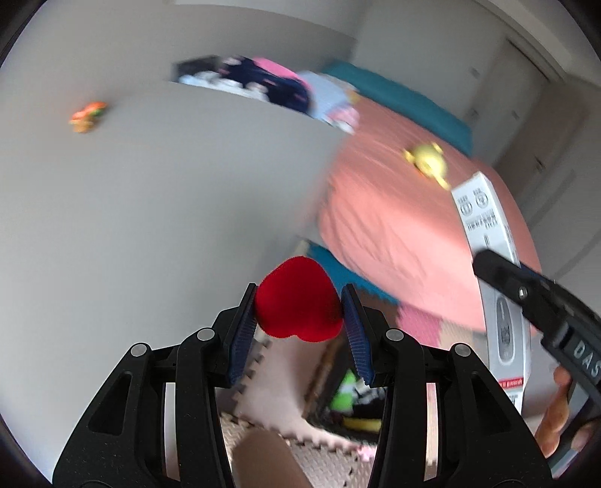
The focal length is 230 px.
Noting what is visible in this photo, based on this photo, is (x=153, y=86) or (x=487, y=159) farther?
(x=487, y=159)

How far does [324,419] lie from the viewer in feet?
1.659

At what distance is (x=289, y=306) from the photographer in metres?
0.103

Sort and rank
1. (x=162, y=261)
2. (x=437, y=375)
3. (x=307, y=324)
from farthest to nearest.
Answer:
(x=162, y=261)
(x=307, y=324)
(x=437, y=375)

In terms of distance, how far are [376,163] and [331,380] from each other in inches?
31.99

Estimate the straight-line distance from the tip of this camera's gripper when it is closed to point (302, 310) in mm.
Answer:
27

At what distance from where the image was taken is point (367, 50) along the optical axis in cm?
187.6

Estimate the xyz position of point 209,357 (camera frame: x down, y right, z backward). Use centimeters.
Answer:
(4.1, -3.3, -6.9)

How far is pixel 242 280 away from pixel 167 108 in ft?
1.123

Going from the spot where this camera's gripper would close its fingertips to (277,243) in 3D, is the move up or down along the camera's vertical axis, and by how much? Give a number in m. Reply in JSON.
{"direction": "up", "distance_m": 0.033}

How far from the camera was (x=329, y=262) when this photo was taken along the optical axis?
110.3cm

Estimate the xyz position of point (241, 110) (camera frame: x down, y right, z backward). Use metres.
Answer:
(-0.214, -0.100, -0.328)

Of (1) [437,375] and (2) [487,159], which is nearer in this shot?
(1) [437,375]

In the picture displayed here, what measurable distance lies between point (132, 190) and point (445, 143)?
6.423ft

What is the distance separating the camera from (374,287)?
107.6 centimetres

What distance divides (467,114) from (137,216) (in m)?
3.320

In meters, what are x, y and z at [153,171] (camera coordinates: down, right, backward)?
(-0.077, -0.164, -0.209)

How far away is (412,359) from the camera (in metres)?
0.065

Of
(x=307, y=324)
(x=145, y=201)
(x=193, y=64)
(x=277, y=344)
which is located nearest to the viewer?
(x=307, y=324)

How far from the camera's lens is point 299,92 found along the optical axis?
0.521 m

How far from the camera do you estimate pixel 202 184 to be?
0.701 feet

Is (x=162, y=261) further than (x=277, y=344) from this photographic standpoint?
No

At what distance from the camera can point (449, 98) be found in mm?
1991

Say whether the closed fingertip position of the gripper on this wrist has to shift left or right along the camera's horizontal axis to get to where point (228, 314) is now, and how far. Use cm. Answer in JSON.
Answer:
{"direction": "left", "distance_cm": 3.3}

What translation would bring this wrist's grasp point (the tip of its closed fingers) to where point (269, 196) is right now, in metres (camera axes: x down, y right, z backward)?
(-0.079, -0.032, -0.094)

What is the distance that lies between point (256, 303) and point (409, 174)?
999 millimetres

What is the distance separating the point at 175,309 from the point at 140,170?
0.555 feet
